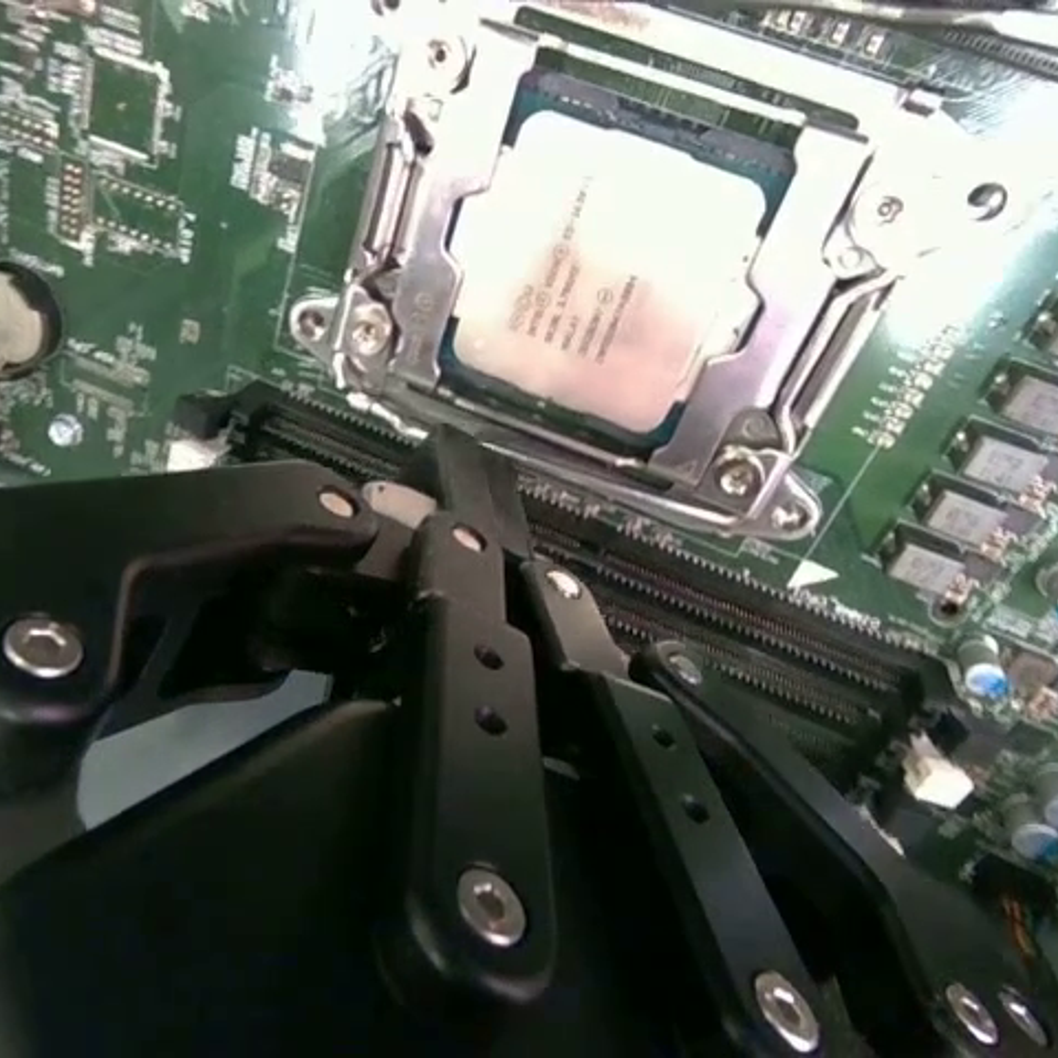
Input: To move the green motherboard at column 162, row 155 away from the middle of the image, do I slide it left or right?
A) left B) right
Output: A)
Input: After exchanging the two side halves of this picture, would the left half contain the part of the green motherboard at column 162, row 155?
A) yes B) no
Output: B)
